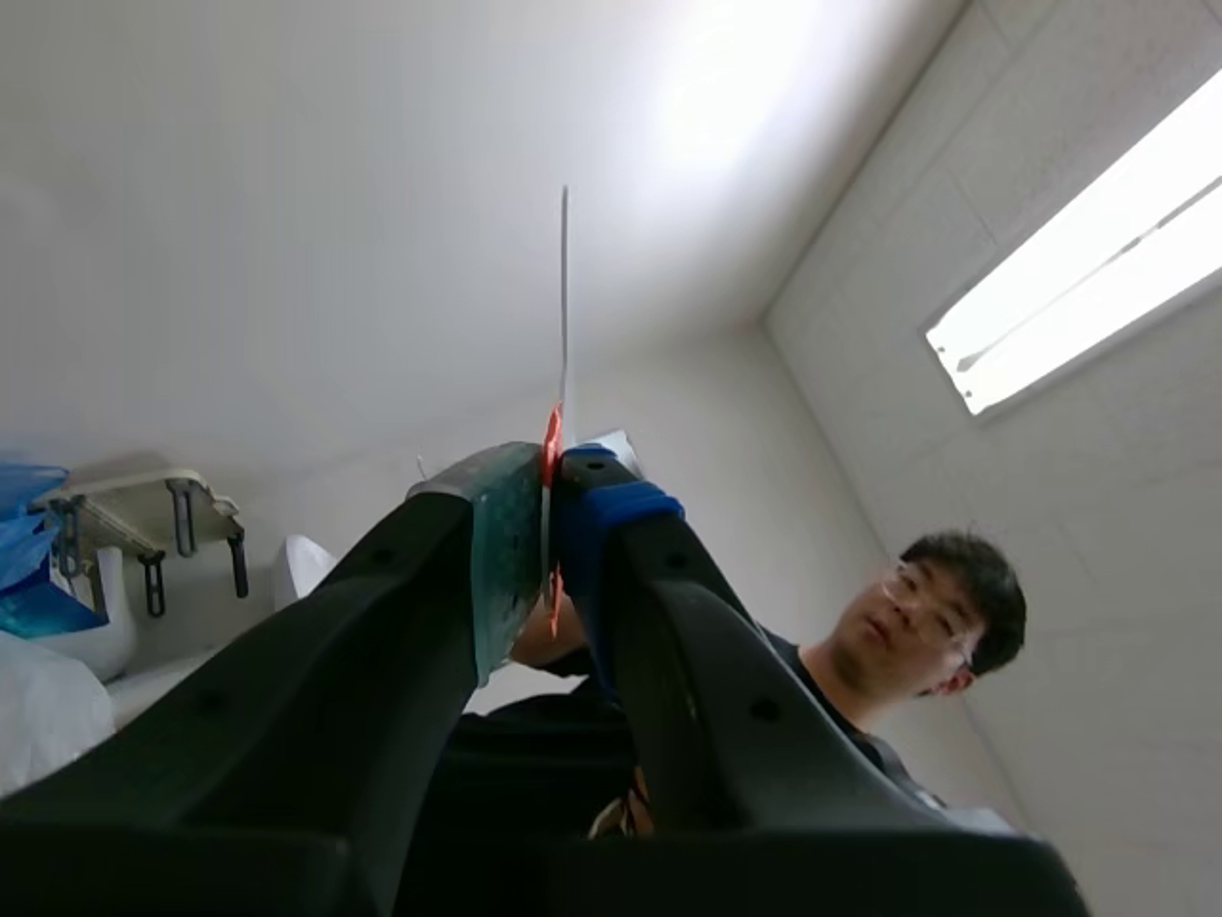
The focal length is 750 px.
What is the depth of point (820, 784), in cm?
5.9
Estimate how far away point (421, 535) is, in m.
0.09
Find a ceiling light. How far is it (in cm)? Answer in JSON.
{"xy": [1135, 239], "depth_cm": 134.1}
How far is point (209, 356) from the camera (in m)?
1.57
